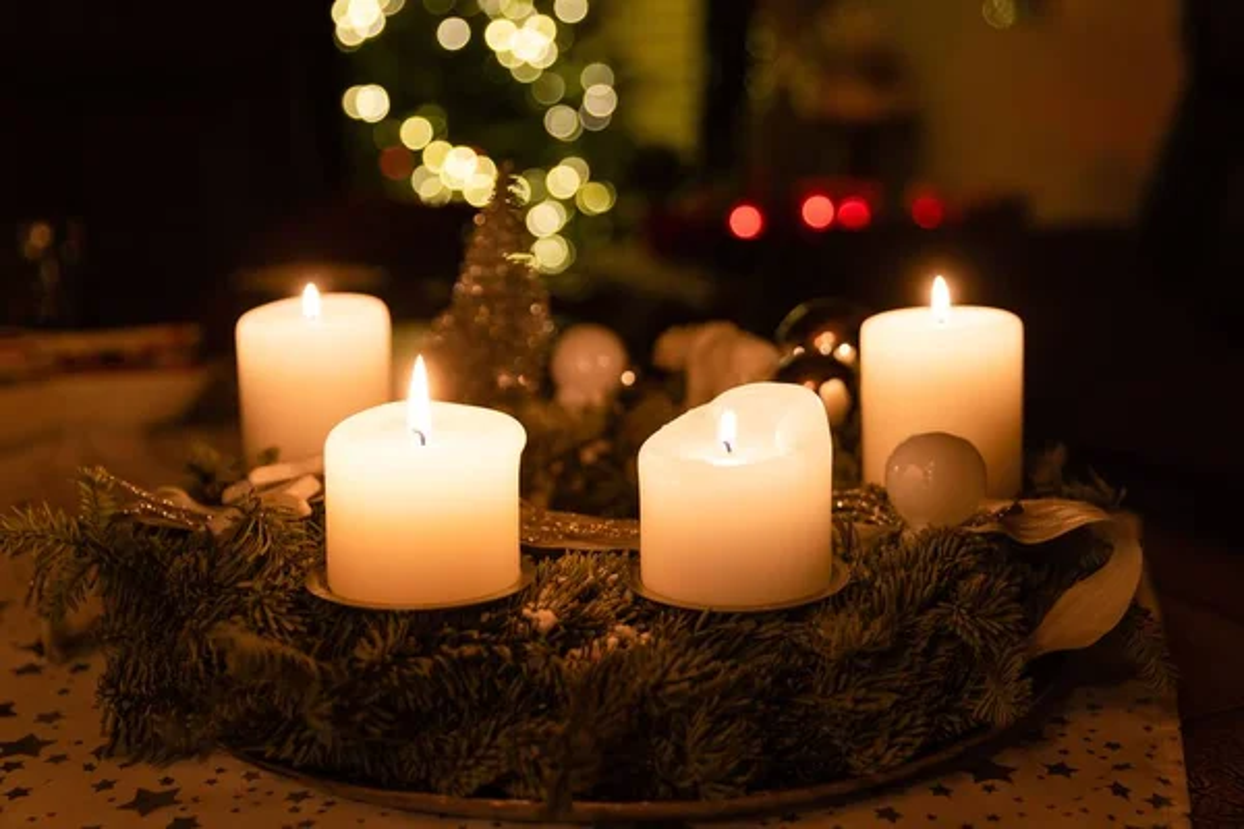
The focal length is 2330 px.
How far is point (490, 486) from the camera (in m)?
0.84
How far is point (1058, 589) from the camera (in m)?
0.91
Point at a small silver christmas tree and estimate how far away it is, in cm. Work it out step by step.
Location: (494, 313)
Edges: (484, 405), (511, 168)
Size in pixels = √((511 - 484)² + (405 - 168)²) = 239 px
Physical size ≈ 11.8 cm
Depth = focal length · physical size / size in pixels = 2330 · 11.8 / 239 = 115.0 cm
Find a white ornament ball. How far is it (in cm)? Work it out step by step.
Location: (936, 479)
Edges: (886, 479), (983, 479)
Size in pixels = 983 - 886 = 97 px
Physical size ≈ 3.7 cm
Depth = focal length · physical size / size in pixels = 2330 · 3.7 / 97 = 88.9 cm
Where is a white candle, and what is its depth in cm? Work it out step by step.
Location: (421, 502)
Edges: (394, 604), (448, 405)
Size in pixels = √((448 - 394)² + (604 - 405)²) = 206 px
Physical size ≈ 7.4 cm
Depth = focal length · physical size / size in pixels = 2330 · 7.4 / 206 = 83.7 cm
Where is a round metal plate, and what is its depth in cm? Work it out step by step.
Location: (484, 599)
Edges: (314, 595), (533, 579)
Size in pixels = √((533 - 314)² + (595 - 579)²) = 220 px
Physical size ≈ 8.1 cm
Depth = focal length · physical size / size in pixels = 2330 · 8.1 / 220 = 85.8 cm
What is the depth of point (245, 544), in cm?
86.6
